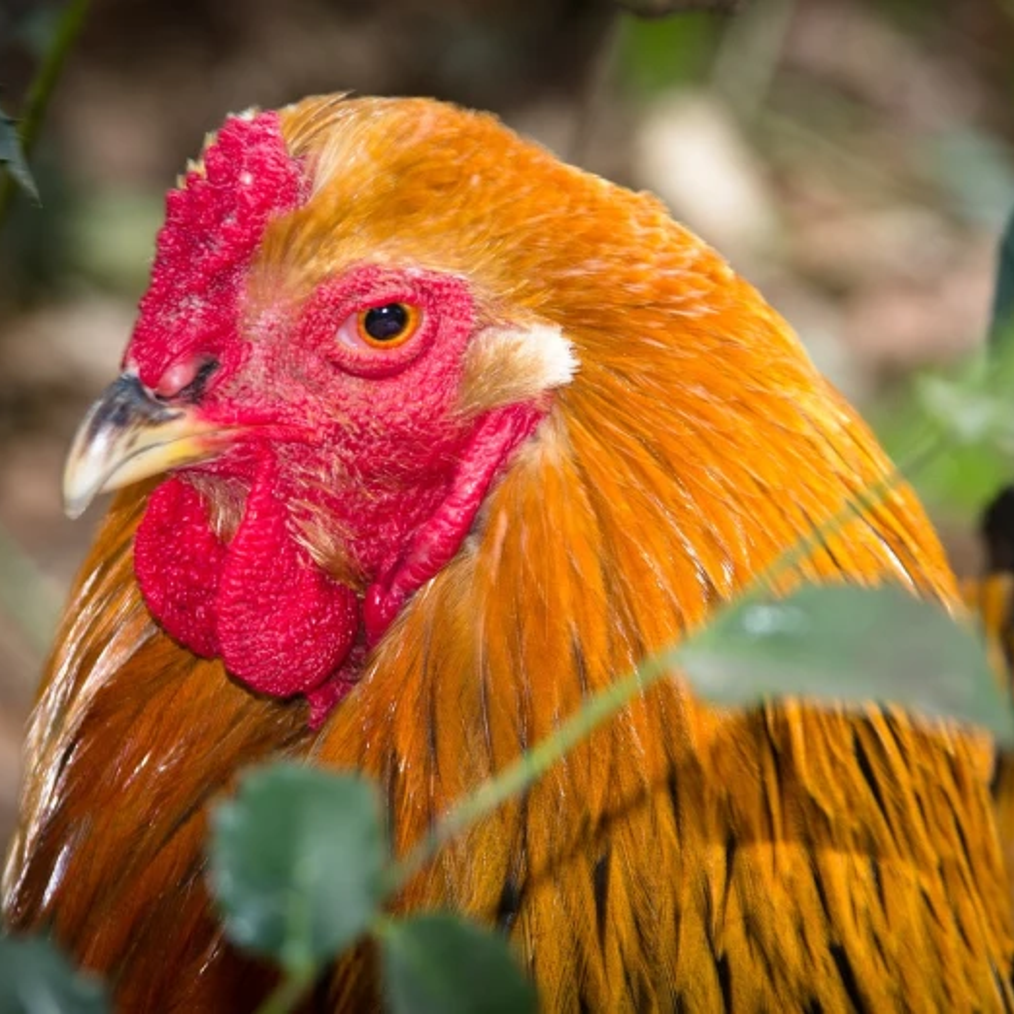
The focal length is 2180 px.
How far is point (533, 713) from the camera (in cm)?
39.0
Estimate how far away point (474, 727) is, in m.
0.393
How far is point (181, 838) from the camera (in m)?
0.414
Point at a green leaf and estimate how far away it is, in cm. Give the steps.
Pixel: (851, 655)
Edge pixels: (680, 647), (999, 682)
Span in the image = √((999 − 680)² + (682 − 647)²) = 321 px
Actual span ≈ 4.2 cm
Depth = focal length × actual span ÷ span in the image = 2180 × 4.2 ÷ 321 = 28.5 cm
